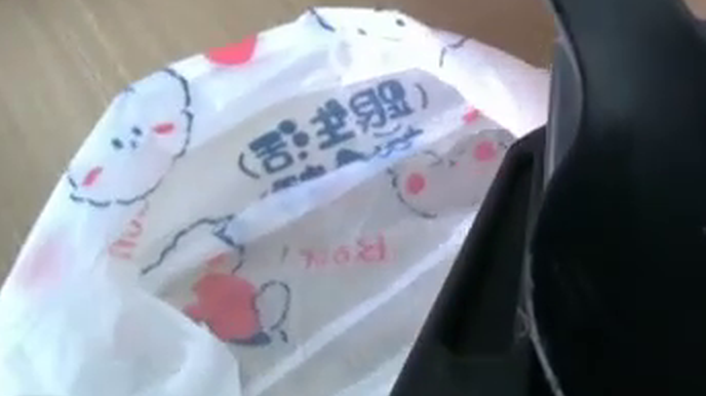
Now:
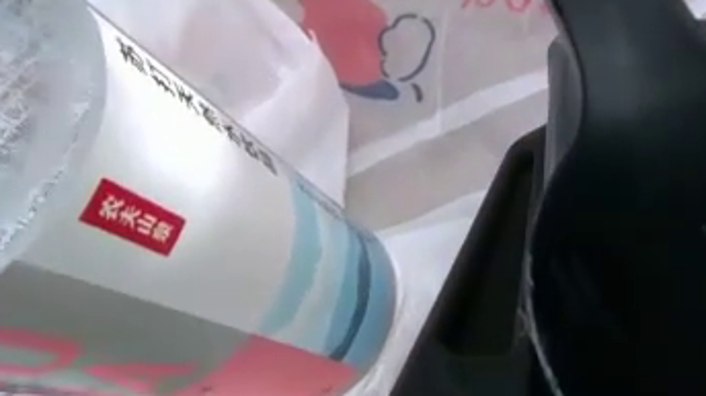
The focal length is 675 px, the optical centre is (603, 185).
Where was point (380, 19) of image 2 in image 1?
[250, 289]
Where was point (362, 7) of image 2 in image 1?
[237, 283]
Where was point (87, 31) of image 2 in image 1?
out of view
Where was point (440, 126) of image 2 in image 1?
[301, 356]
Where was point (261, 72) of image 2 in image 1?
[173, 348]
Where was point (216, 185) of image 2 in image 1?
out of view
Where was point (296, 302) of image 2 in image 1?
out of view
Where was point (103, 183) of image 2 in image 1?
out of view
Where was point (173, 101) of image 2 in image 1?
out of view
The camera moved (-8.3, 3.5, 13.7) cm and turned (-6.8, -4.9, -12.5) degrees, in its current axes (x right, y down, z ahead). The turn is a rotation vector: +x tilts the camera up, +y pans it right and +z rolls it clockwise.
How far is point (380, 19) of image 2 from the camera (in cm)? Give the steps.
Match in image 1: (250, 289)
Lens distortion: small
With the camera's turn undone = (250, 289) rotated by (6.8, 4.9, 12.5) degrees = (317, 137)
Parallax in y = 137 - 19 = 118 px
Pixels from centre = 137 - 185 = -48 px
Depth = (focal length × move down - pixels from centre × move ahead) / parallax = (675 × 3.5 - (-48) × 13.7) / 118 = (2362.5 - (-657.6)) / 118 = 3020.1 / 118 = 25.6 cm
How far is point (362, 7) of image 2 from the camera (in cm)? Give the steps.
Match in image 1: (237, 283)
Lens distortion: small
With the camera's turn undone = (237, 283) rotated by (6.8, 4.9, 12.5) degrees = (306, 129)
Parallax in y = 129 - 7 = 122 px
Pixels from centre = 129 - 185 = -56 px
Depth = (focal length × move down - pixels from centre × move ahead) / parallax = (675 × 3.5 - (-56) × 13.7) / 122 = (2362.5 - (-767.2)) / 122 = 3129.7 / 122 = 25.7 cm
